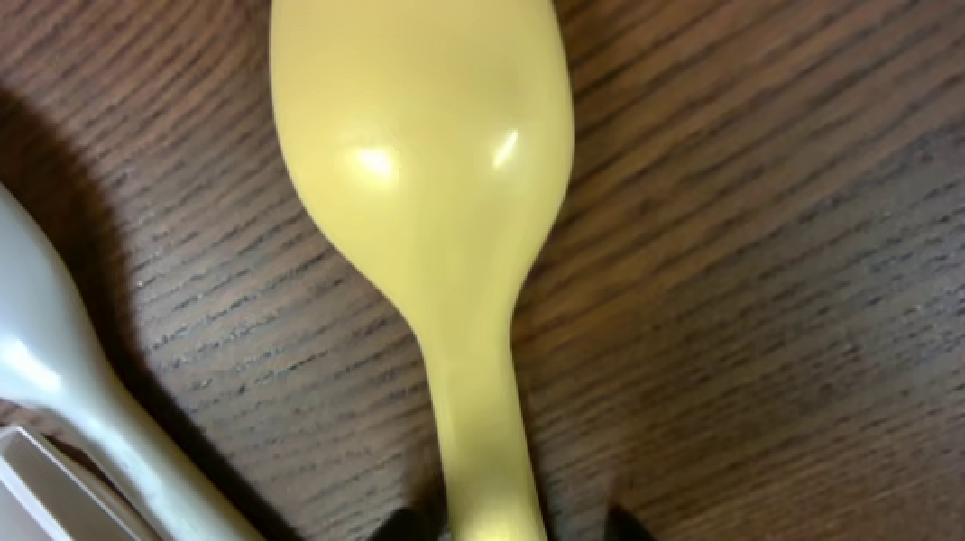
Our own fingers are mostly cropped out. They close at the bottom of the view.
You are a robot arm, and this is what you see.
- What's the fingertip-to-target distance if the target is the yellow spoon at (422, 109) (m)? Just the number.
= 0.066
